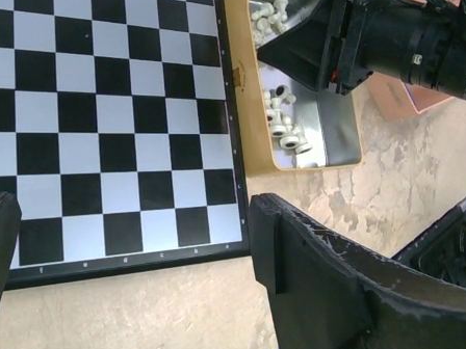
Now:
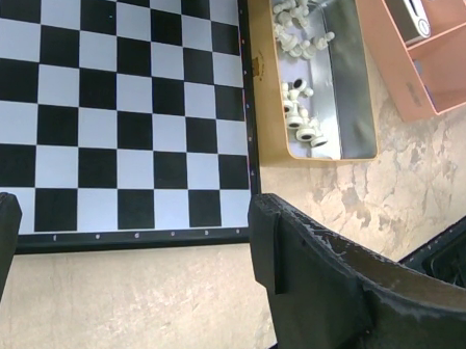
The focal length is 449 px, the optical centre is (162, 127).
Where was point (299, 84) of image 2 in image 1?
[281, 91]
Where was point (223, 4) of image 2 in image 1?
[201, 15]
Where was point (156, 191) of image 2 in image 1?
[143, 213]
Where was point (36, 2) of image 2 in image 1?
[9, 26]
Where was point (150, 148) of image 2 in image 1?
[134, 169]
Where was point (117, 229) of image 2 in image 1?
[104, 255]
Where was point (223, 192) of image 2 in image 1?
[210, 208]
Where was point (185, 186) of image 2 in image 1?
[172, 205]
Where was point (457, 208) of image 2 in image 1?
[441, 203]
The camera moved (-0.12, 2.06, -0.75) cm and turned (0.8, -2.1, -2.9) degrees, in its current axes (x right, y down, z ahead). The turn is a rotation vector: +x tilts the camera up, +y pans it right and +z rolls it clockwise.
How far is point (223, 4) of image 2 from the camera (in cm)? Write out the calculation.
Match in image 1: (201, 15)
Lens distortion: small
With the camera's turn undone = (201, 15) rotated by (-0.8, 2.1, 2.9) degrees = (223, 24)
Disparity in y = 24 - 4 = 20 px
Pixels from centre = 24 - 127 = -103 px
Depth = (focal length * move down - pixels from centre * move ahead) / disparity = (449 * 2.06 - (-103) * (-0.75)) / 20 = (924.94 - 77.25) / 20 = 847.69 / 20 = 42.4 cm
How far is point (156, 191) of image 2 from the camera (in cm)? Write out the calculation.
Match in image 1: (143, 213)
Lens distortion: small
With the camera's turn undone = (143, 213) rotated by (-0.8, 2.1, 2.9) degrees = (155, 219)
Disparity in y = 219 - 191 = 28 px
Pixels from centre = 219 - 127 = 92 px
Depth = (focal length * move down - pixels from centre * move ahead) / disparity = (449 * 2.06 - 92 * (-0.75)) / 28 = (924.94 - (-69)) / 28 = 993.94 / 28 = 35.5 cm
